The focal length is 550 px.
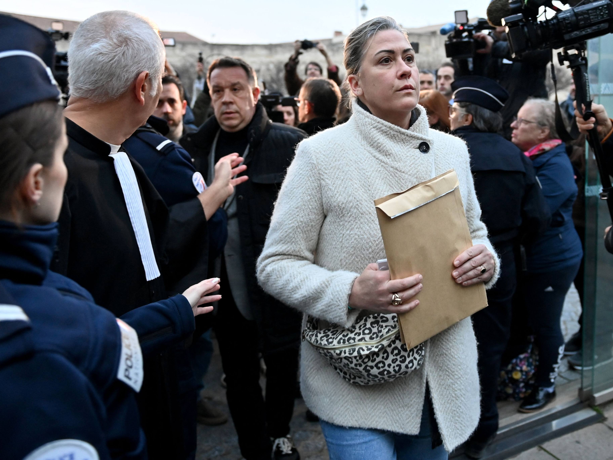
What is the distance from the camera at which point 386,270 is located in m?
1.56

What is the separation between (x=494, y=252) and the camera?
180 cm

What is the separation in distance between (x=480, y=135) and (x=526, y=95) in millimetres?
1983

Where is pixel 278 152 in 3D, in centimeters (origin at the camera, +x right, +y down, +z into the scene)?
(-14, -39, 279)

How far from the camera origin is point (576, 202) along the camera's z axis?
410 cm

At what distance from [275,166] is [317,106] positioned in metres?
1.21

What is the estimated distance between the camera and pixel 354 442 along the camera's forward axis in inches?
65.9

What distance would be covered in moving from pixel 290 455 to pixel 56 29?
359cm

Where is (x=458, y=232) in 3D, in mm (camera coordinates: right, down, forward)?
(448, 7, 1601)

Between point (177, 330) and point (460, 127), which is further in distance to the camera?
point (460, 127)

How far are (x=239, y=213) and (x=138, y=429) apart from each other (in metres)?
1.76

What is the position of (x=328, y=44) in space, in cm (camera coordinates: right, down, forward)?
(69, -592, 1747)

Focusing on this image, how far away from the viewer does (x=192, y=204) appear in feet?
6.76

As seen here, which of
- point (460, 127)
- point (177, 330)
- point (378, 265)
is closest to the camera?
point (177, 330)

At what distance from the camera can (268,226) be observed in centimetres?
273

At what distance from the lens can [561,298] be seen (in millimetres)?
3410

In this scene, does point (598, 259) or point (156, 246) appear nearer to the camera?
point (156, 246)

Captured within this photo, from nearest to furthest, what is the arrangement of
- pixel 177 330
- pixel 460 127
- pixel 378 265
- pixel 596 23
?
pixel 177 330, pixel 378 265, pixel 596 23, pixel 460 127

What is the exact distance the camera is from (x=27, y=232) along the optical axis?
84 cm

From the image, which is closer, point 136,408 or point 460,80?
point 136,408

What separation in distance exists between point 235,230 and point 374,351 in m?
1.36

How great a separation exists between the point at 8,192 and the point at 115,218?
0.71 meters

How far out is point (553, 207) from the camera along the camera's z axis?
10.9ft
